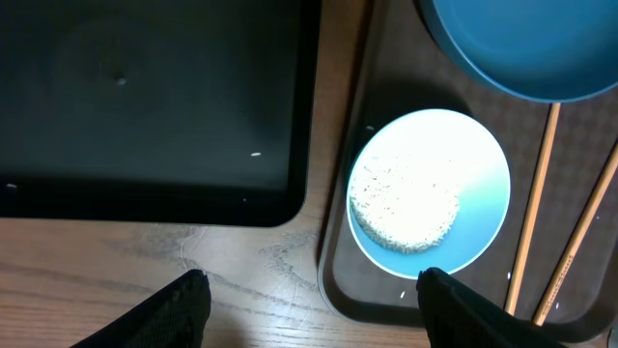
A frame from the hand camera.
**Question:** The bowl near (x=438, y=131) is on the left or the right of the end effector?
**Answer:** Right.

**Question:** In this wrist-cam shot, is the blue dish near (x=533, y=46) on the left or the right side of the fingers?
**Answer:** Right.

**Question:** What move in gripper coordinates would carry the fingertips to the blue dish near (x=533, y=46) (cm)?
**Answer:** 18.4 cm to the right; 5.4 cm up; 20.7 cm forward.

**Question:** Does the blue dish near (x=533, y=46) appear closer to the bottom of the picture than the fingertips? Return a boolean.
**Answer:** False.

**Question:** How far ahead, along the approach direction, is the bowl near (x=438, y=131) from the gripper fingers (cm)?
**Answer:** 14.9 cm.

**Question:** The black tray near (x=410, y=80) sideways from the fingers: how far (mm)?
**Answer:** 80 mm to the right.

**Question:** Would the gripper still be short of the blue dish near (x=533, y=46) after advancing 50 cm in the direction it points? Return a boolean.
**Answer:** False

